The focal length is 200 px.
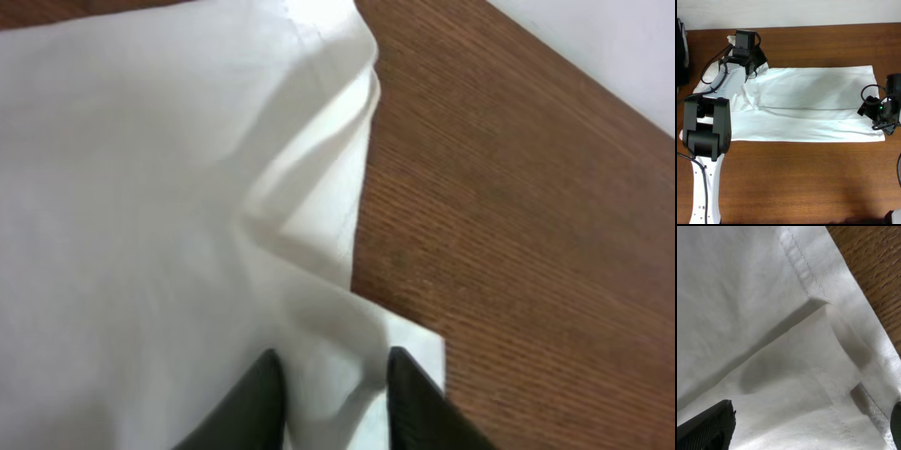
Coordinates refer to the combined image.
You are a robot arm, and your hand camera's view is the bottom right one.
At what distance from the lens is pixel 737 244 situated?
10.3cm

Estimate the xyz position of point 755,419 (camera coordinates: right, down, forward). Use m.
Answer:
(-0.020, 0.049, 0.123)

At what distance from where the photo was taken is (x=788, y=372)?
106 mm

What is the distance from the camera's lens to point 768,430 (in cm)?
12.2

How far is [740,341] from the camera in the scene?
0.381ft

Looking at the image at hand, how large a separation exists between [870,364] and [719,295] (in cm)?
8.7

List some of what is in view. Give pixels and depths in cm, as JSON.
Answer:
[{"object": "stitched hem", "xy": [801, 264], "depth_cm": 9.3}]

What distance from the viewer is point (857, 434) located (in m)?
0.105

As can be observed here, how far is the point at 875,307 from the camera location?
8.6cm

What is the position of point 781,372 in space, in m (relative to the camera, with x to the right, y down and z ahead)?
(-0.003, 0.018, 0.107)

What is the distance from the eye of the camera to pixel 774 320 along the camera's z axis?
105 mm

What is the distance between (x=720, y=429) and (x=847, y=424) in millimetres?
62

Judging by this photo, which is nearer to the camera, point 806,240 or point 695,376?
point 806,240

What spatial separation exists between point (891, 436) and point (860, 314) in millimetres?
65

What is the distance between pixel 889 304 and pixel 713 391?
11.5 cm

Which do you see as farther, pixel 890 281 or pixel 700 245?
pixel 700 245

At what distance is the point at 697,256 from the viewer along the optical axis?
11.3 cm

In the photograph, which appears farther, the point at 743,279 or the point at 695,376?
the point at 695,376
